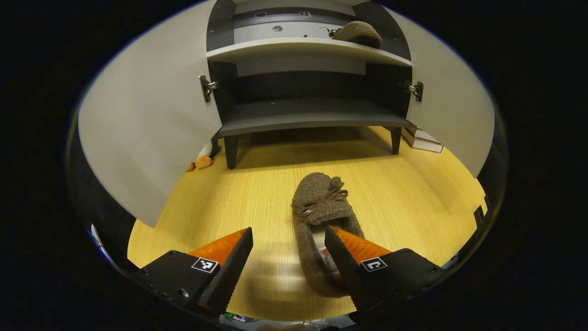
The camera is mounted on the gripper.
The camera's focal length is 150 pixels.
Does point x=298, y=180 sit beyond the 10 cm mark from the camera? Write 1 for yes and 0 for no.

1

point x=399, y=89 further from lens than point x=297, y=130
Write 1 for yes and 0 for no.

0

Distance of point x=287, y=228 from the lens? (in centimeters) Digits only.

22.3

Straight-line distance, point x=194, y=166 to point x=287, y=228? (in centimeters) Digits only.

33.9

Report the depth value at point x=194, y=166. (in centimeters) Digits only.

36.2

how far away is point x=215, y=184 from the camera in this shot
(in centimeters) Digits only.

31.0

